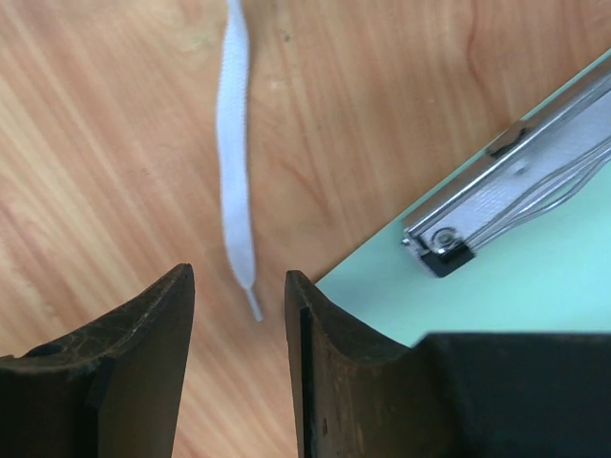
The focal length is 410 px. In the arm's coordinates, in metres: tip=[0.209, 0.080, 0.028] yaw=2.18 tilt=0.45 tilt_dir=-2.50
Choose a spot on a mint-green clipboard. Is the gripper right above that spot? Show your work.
Mint-green clipboard: at (565, 276)
Going straight down, the gripper lands at: (239, 253)
Offset right in the image ≈ 0.128 m
Offset up in the image ≈ -0.007 m
Image right, in the arm's axes = (cos(yaw), sin(yaw)) = (cos(2.18), sin(2.18)) = (-0.572, 0.820)
Image up, in the arm's axes = (-sin(yaw), cos(yaw)) = (-0.820, -0.572)
Move = offset right × image right + offset up × image up = 0.128 × (-0.572, 0.820) + (-0.007) × (-0.820, -0.572) = (-0.067, 0.109) m
New position = tip + move = (0.209, 0.080) + (-0.067, 0.109) = (0.142, 0.189) m
Distance to move = √((-0.067)² + 0.109²) = 0.128 m
Lined up (within 0.02 m)? 0.128 ≥ 0.02, so no
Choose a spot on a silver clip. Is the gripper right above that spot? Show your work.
Silver clip: at (537, 164)
Going straight down, the gripper lands at: (239, 253)
Offset right in the image ≈ 0.102 m
Offset up in the image ≈ 0.040 m
Image right, in the arm's axes = (cos(yaw), sin(yaw)) = (cos(2.18), sin(2.18)) = (-0.572, 0.820)
Image up, in the arm's axes = (-sin(yaw), cos(yaw)) = (-0.820, -0.572)
Move = offset right × image right + offset up × image up = 0.102 × (-0.572, 0.820) + 0.040 × (-0.820, -0.572) = (-0.091, 0.061) m
New position = tip + move = (0.209, 0.080) + (-0.091, 0.061) = (0.118, 0.141) m
Distance to move = √((-0.091)² + 0.061²) = 0.110 m
Lined up (within 0.02 m)? 0.110 ≥ 0.02, so no
